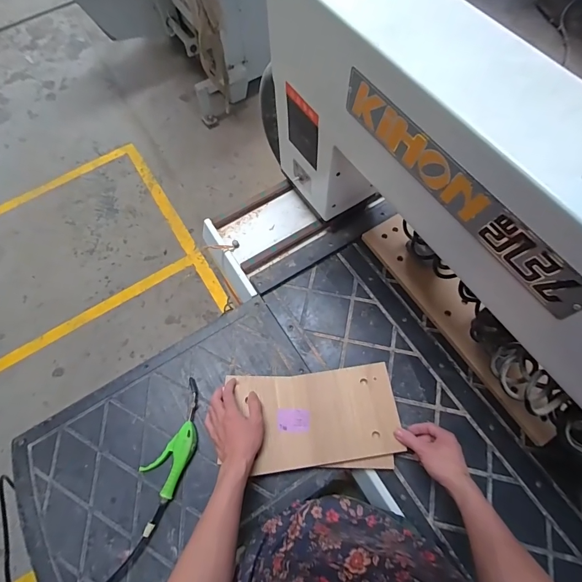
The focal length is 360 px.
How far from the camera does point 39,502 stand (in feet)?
2.177

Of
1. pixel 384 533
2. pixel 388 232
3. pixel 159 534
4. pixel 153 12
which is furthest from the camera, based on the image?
pixel 153 12

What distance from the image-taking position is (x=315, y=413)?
679 millimetres

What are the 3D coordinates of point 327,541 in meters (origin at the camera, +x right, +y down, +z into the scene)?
(0.043, 0.294, 0.423)

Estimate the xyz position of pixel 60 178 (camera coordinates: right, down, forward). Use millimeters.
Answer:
(-1246, -607, 1953)

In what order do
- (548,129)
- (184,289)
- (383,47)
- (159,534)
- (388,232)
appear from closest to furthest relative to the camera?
(548,129) < (383,47) < (159,534) < (388,232) < (184,289)

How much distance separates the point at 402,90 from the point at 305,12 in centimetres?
19.3

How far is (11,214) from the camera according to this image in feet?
6.067

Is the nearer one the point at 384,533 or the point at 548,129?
the point at 548,129

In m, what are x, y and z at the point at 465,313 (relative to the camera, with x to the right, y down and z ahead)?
(0.366, 0.048, 0.757)

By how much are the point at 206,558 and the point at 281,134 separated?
30.25 inches

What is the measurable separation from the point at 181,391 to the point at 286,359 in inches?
8.90

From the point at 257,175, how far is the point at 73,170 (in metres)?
1.026

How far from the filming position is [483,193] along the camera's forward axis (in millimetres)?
401

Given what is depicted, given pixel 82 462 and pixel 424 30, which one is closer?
pixel 424 30

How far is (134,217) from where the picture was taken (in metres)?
1.832

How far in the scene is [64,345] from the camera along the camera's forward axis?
1.575 metres

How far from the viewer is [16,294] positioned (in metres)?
1.668

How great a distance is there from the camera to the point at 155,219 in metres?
1.815

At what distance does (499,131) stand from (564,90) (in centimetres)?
8.2

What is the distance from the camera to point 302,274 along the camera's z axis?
0.829m

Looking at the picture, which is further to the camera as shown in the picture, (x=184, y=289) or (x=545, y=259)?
(x=184, y=289)

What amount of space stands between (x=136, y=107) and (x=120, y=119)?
129mm
